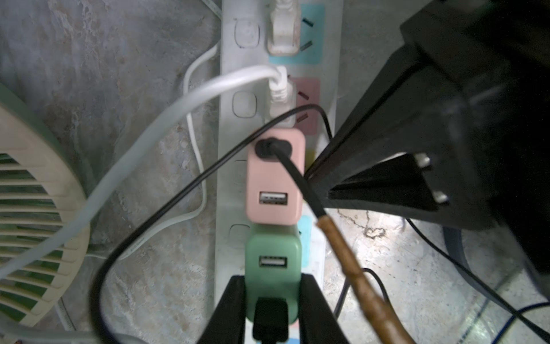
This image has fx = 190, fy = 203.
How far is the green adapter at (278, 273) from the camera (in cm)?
7.6
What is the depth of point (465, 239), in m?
0.152
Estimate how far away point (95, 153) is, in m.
0.167
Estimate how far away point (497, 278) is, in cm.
15.3
